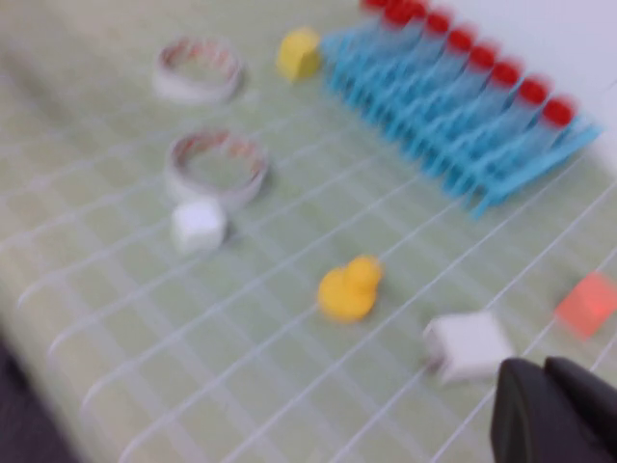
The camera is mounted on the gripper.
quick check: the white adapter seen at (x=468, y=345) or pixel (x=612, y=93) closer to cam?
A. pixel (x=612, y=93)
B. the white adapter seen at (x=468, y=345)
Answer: B
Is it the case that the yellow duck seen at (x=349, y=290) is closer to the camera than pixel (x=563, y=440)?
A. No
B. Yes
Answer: A
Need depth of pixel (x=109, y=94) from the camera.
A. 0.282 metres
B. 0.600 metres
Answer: B
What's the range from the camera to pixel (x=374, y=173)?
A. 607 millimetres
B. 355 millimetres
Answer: A
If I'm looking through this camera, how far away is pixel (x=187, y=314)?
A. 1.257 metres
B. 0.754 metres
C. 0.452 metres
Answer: C
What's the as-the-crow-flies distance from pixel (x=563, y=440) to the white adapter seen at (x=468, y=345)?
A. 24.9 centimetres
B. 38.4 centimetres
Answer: B
